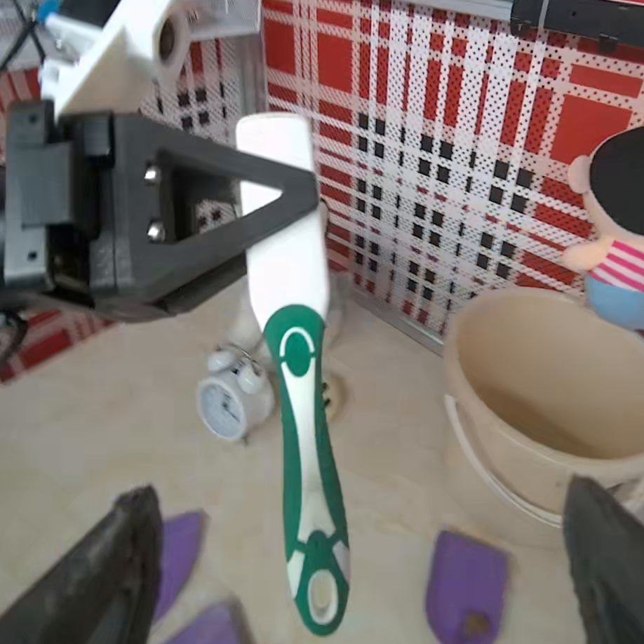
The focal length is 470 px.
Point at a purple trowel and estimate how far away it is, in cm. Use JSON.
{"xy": [468, 580], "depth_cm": 45.8}
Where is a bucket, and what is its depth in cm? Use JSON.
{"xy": [566, 402], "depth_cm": 55.1}
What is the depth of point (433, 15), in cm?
55.7
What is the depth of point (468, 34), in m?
0.539
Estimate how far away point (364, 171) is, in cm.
73.9
